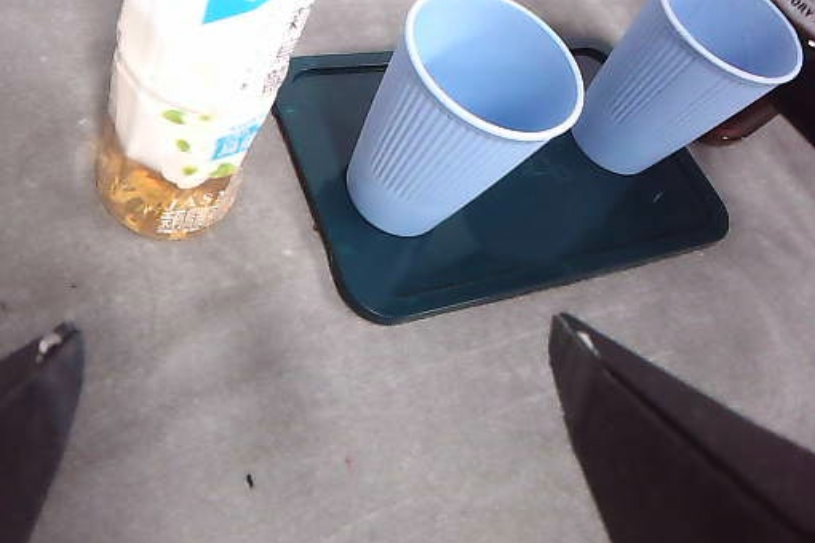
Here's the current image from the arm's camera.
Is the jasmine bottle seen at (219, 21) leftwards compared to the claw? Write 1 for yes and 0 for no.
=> 1
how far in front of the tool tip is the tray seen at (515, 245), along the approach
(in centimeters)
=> about 24.5 cm
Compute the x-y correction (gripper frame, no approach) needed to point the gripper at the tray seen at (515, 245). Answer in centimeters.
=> right 10.4 cm and down 10.5 cm
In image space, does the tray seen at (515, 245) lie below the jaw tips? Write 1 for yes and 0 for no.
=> 0
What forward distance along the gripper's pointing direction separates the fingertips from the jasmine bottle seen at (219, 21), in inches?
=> about 4.6 in
